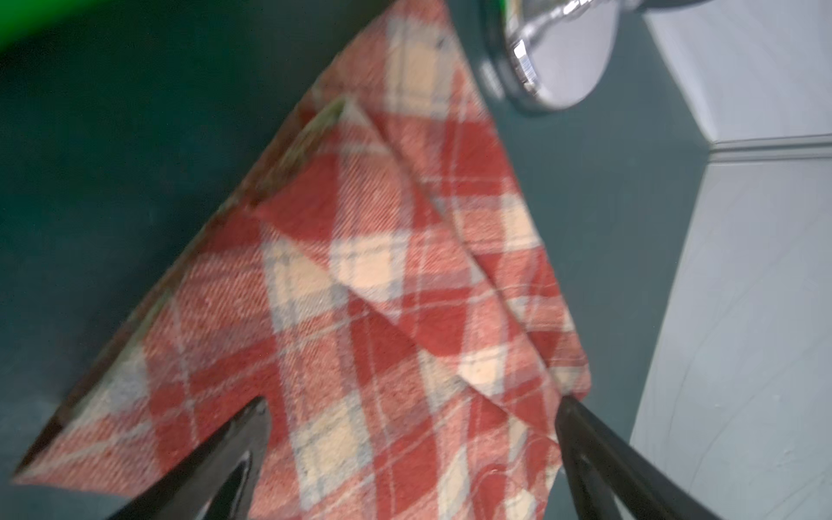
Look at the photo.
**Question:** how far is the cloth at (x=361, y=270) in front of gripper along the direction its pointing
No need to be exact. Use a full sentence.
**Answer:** In the pointing direction, the distance still to close between the jaws and the cloth at (x=361, y=270) is 8 cm.

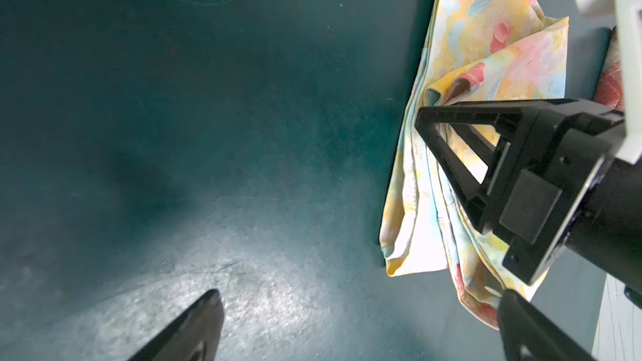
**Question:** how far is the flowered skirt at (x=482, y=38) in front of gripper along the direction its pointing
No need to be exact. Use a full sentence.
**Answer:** In the pointing direction, the distance still to close between the jaws and the flowered skirt at (x=482, y=38) is 17 cm.

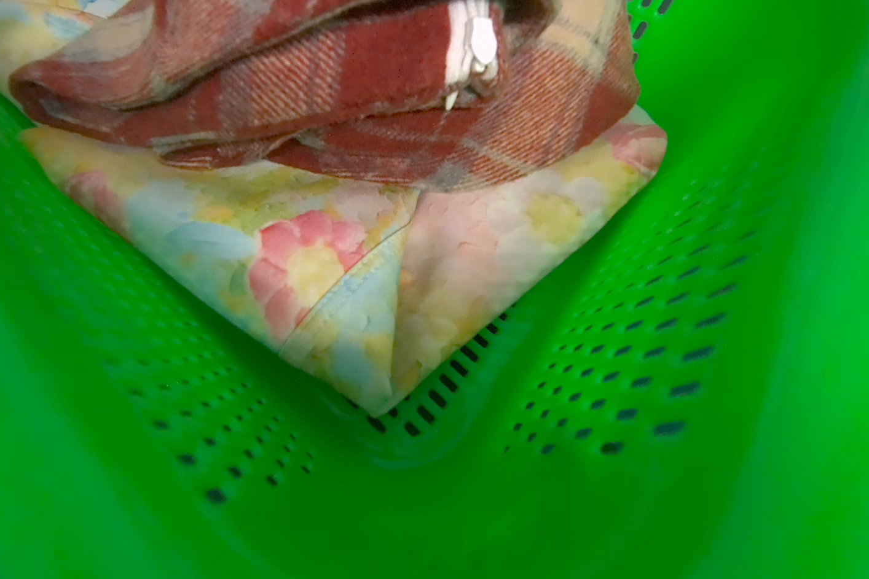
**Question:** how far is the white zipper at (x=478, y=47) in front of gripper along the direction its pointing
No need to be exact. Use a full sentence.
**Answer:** In the pointing direction, the distance still to close between the jaws and the white zipper at (x=478, y=47) is 4 cm.

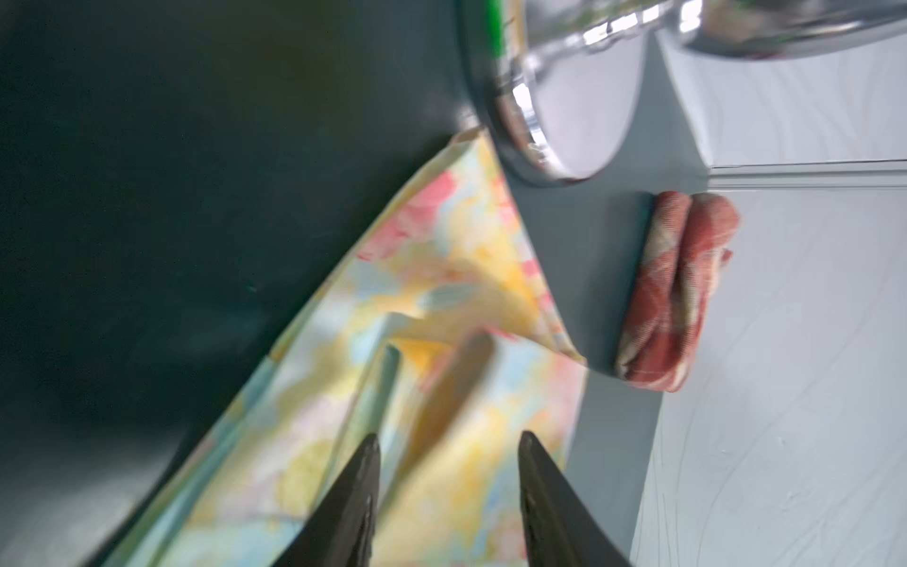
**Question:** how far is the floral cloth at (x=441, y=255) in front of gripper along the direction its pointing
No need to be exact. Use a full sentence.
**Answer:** In the pointing direction, the distance still to close between the jaws and the floral cloth at (x=441, y=255) is 5 cm.

